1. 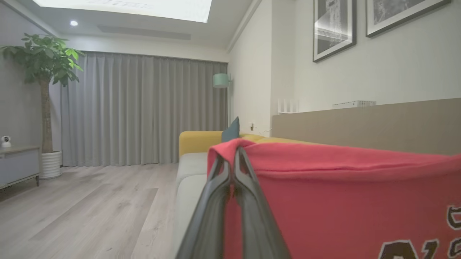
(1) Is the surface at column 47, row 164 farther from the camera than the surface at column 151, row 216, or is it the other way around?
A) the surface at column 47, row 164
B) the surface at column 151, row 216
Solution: A)
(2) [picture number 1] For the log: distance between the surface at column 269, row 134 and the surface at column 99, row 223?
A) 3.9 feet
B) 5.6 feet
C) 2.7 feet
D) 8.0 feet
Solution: B)
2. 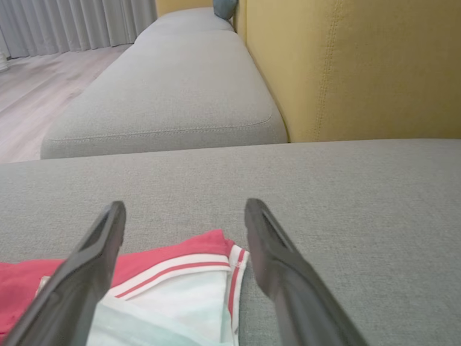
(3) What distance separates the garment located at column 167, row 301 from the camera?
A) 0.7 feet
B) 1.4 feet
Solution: A)
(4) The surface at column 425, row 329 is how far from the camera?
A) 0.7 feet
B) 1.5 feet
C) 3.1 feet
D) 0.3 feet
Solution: A)
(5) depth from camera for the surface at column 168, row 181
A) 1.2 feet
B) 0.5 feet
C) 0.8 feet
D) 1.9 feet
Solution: A)
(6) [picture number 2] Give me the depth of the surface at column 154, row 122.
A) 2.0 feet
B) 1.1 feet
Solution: A)
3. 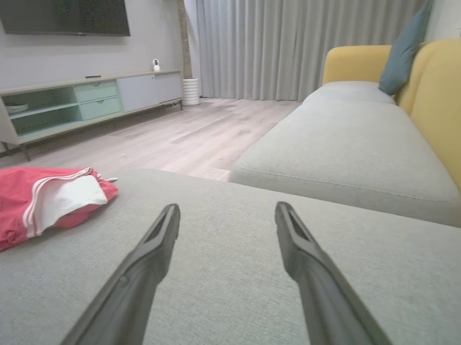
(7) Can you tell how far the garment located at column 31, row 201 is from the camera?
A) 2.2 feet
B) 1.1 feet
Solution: B)
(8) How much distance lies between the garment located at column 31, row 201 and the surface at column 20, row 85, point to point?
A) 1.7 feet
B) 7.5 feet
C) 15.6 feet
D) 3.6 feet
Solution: B)
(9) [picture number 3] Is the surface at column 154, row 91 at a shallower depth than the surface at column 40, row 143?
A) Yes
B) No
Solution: B)
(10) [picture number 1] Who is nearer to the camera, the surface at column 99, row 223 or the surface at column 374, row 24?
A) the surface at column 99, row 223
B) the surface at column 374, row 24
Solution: B)
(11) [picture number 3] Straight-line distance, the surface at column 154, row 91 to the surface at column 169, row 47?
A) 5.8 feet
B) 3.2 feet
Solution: B)
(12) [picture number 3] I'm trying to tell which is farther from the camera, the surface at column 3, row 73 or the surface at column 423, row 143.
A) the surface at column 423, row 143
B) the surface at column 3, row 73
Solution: B)
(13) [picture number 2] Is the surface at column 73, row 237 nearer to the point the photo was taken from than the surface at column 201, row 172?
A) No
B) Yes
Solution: B)
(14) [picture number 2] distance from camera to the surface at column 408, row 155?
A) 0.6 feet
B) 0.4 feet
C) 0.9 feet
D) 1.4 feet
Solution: D)
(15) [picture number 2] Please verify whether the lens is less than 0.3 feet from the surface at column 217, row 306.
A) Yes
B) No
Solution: B)
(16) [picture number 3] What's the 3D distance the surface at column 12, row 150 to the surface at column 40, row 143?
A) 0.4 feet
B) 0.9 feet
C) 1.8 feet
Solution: B)
